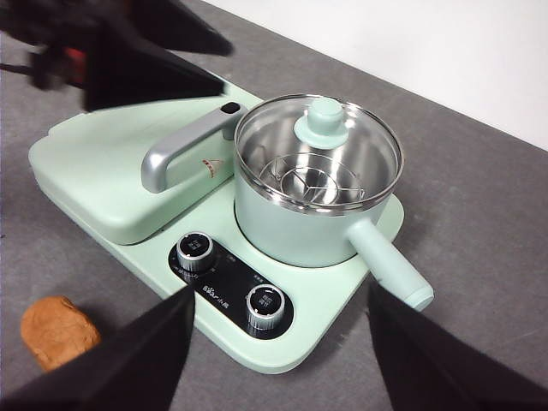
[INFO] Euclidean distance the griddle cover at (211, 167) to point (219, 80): 15 cm
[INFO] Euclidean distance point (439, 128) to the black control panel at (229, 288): 48 cm
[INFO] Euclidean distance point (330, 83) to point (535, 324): 50 cm
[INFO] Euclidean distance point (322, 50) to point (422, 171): 37 cm
